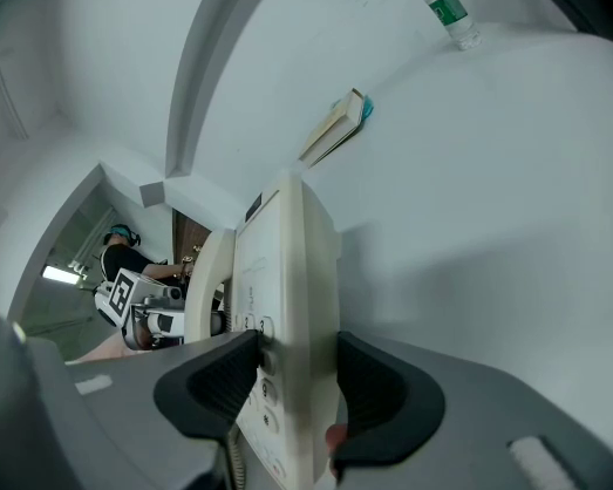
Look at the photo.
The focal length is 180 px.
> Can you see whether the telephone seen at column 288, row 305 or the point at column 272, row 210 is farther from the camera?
The point at column 272, row 210.
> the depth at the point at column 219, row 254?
13.5 cm.
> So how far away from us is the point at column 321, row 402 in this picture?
7.7 cm.
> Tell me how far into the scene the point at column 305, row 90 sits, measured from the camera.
64.4 cm.
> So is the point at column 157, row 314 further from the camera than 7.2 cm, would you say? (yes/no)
Yes.
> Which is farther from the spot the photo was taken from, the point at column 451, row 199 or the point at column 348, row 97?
The point at column 348, row 97.
